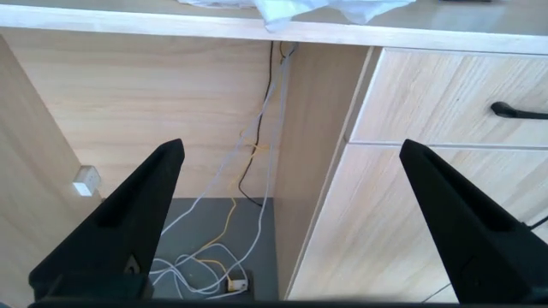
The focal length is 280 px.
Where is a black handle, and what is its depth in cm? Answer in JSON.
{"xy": [501, 108], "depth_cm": 32.7}
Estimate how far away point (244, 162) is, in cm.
100.7
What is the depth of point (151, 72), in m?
0.734
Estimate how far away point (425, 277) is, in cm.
69.4
